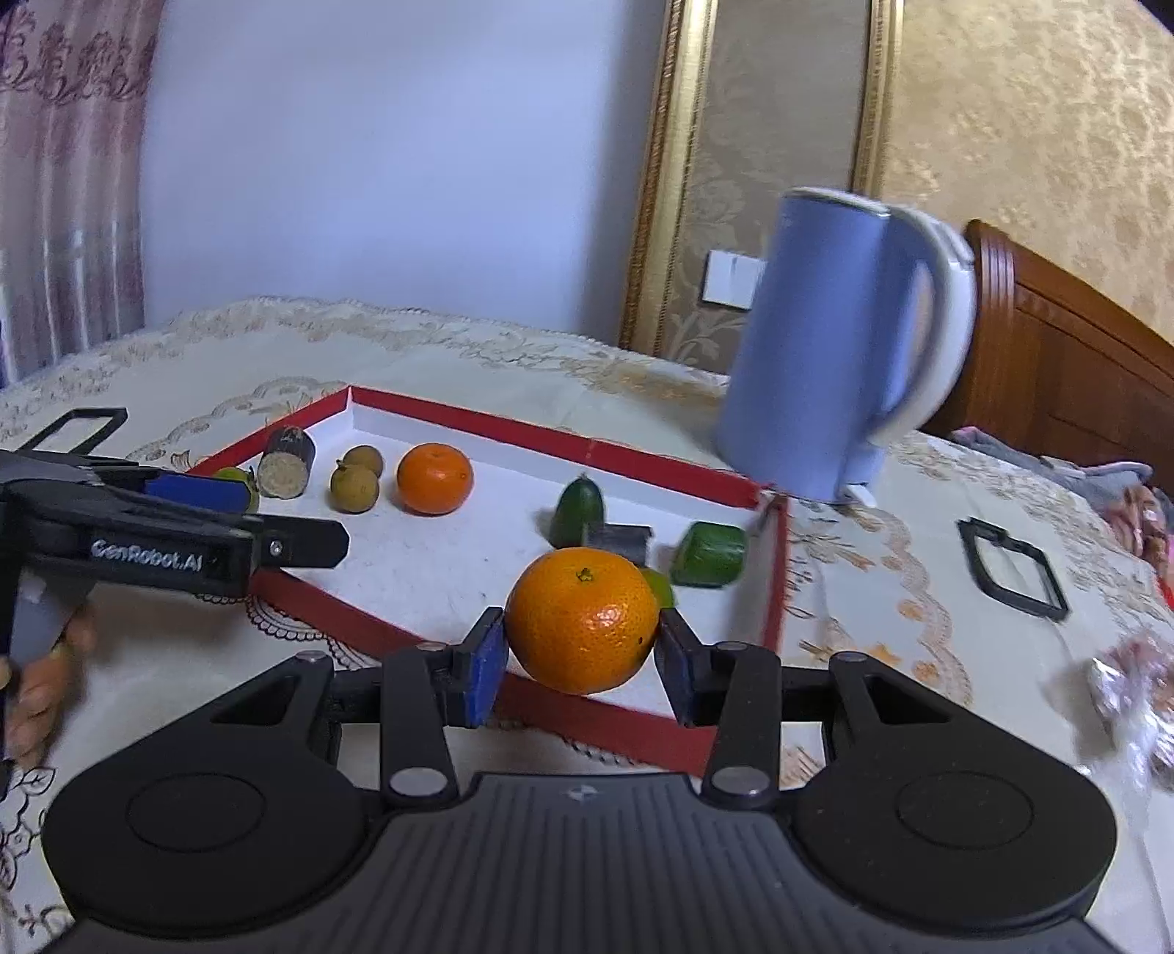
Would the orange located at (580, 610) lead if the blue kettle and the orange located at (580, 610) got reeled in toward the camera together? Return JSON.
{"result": "yes"}
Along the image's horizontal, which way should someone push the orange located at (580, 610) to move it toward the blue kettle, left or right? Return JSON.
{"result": "right"}
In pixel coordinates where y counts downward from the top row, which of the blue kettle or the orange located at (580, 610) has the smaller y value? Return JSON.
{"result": "the blue kettle"}
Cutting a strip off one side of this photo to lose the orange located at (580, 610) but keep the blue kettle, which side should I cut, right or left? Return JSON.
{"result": "left"}
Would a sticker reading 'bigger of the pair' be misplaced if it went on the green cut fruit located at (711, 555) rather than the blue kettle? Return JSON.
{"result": "yes"}
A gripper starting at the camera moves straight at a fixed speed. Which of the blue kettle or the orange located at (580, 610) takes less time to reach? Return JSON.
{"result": "the orange"}
